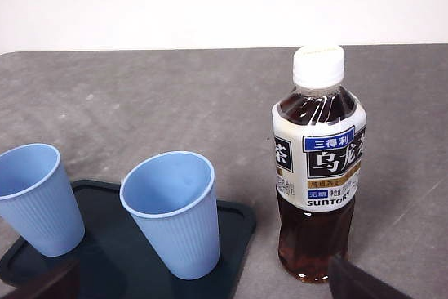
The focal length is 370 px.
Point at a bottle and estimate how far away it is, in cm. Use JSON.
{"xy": [320, 122], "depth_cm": 23.0}
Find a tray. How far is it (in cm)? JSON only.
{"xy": [127, 286], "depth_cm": 36.8}
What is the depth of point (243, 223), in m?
0.40
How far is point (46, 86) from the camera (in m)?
0.76
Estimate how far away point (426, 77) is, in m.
0.55
